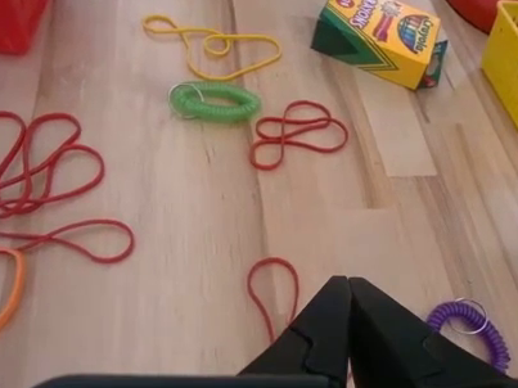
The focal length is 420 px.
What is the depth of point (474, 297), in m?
0.267
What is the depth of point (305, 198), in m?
0.277
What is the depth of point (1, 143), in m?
0.249
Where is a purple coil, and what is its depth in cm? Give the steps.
Pixel: (468, 328)
Opposite edges: (438, 305), (507, 348)
Span in the image = √((507 - 438)² + (348 - 305)²) = 81 px
Actual span ≈ 4.8 cm
Distance = focal length × actual span / span in the image = 420 × 4.8 / 81 = 24.9 cm
